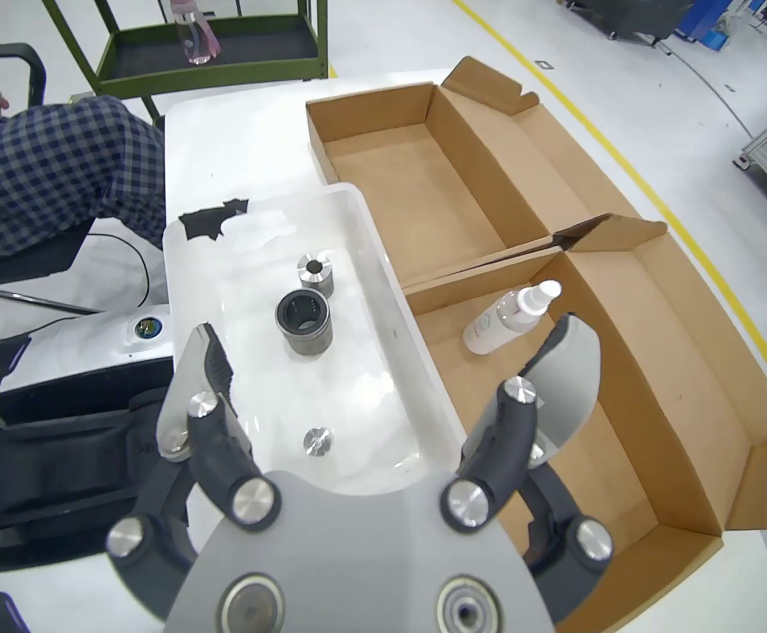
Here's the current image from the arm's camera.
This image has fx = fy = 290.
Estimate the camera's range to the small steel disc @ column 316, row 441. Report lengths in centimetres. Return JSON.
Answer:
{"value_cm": 25.3}
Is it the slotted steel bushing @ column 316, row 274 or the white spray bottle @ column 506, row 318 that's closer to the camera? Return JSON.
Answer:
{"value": "white spray bottle"}
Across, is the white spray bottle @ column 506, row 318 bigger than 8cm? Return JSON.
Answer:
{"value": false}
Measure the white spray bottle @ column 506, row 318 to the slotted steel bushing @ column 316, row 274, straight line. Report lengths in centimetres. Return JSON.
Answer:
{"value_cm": 19.4}
